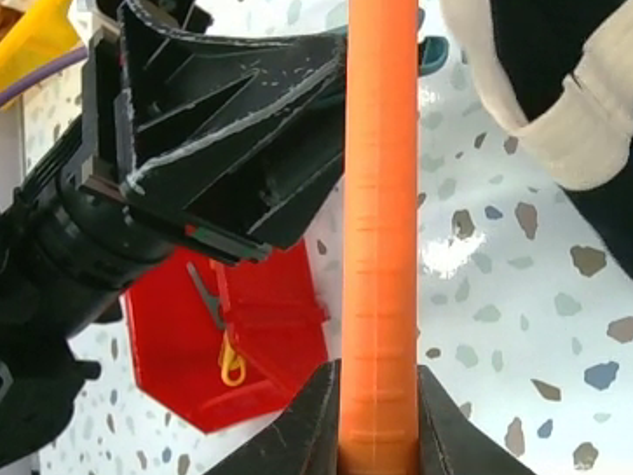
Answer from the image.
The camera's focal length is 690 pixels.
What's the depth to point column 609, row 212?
About 30.4 cm.
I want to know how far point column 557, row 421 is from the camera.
About 33.3 cm.
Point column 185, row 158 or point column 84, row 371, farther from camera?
Point column 84, row 371.
